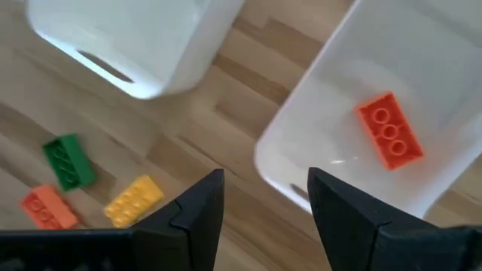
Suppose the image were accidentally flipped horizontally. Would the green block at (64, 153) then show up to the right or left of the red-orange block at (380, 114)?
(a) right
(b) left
a
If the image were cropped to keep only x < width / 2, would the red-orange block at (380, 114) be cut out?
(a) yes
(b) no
a
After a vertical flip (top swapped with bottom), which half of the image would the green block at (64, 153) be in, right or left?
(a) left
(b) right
a
